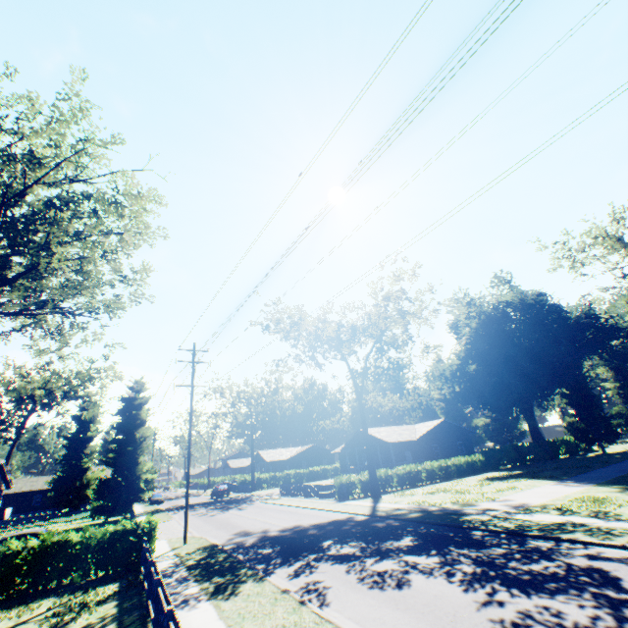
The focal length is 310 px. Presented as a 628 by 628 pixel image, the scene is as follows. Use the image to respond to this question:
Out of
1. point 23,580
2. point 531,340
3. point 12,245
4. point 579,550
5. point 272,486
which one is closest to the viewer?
point 579,550

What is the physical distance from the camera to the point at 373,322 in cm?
3284

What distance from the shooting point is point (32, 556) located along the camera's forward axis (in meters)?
13.2

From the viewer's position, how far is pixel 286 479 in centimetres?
5725

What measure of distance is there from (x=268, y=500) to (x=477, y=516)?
25.0 m

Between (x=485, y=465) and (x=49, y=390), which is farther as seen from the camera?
(x=49, y=390)

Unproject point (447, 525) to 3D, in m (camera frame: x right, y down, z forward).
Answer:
(6.25, 9.86, 14.64)

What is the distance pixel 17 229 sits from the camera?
15.0m

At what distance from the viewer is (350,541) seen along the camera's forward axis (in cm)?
1416

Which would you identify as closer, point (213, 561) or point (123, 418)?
point (213, 561)

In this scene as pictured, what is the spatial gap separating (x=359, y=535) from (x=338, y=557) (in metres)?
3.45

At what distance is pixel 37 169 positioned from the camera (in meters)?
15.9

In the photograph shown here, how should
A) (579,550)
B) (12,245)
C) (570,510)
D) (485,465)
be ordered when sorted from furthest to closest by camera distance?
(485,465) > (12,245) > (570,510) > (579,550)

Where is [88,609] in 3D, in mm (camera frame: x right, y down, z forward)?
(-7183, 9437, 10016)

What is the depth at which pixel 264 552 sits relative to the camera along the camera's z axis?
14086 mm

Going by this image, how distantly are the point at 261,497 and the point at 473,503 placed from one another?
1100 inches

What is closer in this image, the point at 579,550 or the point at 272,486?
the point at 579,550

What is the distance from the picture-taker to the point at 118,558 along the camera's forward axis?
45.3ft

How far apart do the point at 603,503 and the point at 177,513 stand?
120 ft

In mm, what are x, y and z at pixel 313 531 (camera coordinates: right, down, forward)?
(-27, 11821, 17078)

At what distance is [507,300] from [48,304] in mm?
50236

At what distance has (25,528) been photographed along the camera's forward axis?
36250 millimetres

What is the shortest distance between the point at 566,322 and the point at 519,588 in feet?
154
